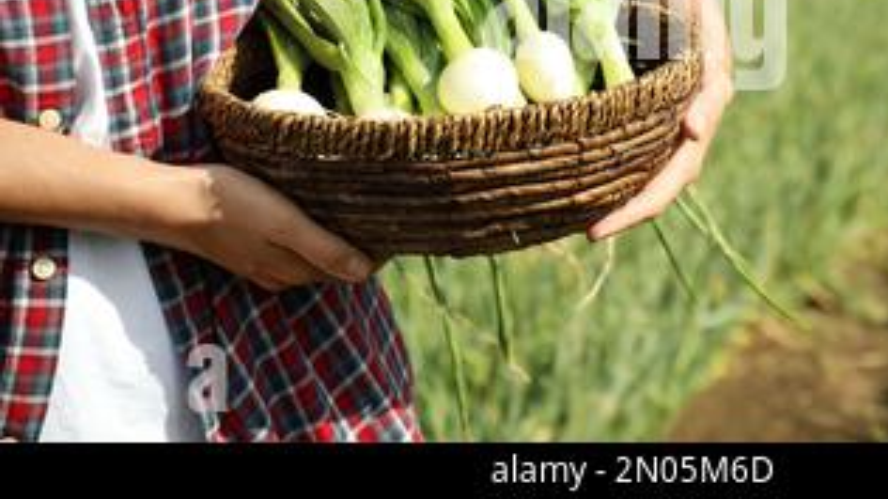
In camera coordinates, the wicker basket at x=460, y=153 has a depth of 1.3 meters.
The distance from the camera to point x=221, y=314 is 1.4 meters.
From where the picture was taken, point x=350, y=179 is about 1.3 meters away.
